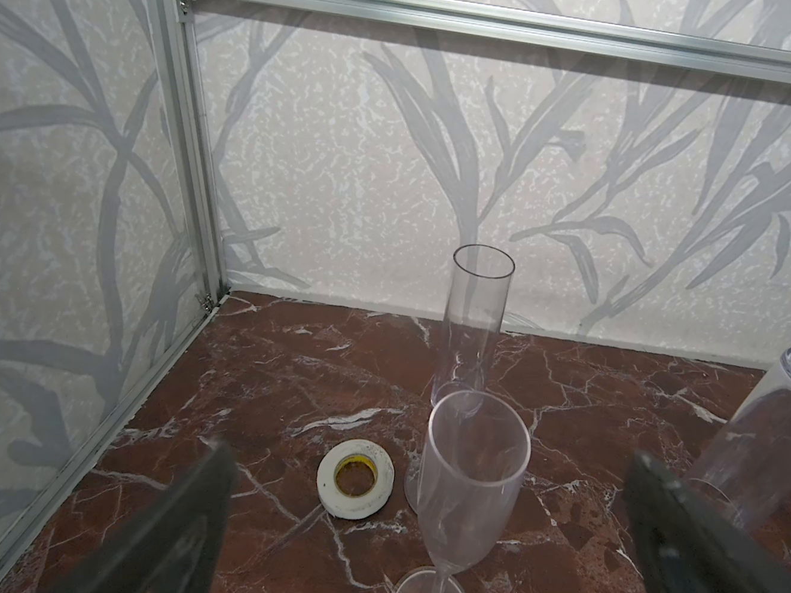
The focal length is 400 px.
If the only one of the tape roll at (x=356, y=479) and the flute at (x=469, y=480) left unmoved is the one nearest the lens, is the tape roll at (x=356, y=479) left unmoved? No
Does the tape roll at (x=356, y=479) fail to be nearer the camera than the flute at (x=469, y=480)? Yes
